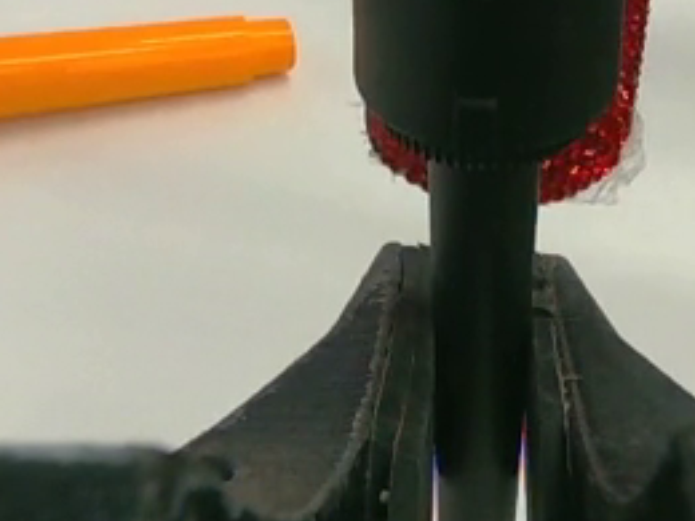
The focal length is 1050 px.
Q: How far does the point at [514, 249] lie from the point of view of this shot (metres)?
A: 0.106
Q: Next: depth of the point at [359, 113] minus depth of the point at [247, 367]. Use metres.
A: 0.090
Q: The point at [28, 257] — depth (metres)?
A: 0.425
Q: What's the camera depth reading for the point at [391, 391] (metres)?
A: 0.095
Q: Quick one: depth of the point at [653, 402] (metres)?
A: 0.089
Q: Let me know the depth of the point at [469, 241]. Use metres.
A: 0.105
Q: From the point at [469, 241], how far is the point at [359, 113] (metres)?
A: 0.386
